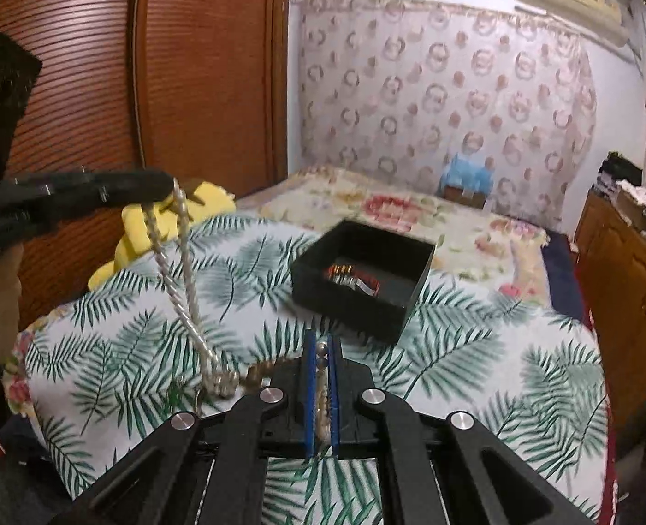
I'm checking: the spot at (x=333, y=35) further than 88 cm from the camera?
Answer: Yes.
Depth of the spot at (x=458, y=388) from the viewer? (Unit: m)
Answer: About 0.228 m.
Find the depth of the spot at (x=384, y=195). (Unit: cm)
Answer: About 135.3 cm.
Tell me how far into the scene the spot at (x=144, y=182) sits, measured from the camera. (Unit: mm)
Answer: About 121 mm.
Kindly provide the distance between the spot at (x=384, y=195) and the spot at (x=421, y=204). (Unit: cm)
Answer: About 19.1 cm.
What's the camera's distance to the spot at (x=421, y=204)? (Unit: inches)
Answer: About 50.2 in.
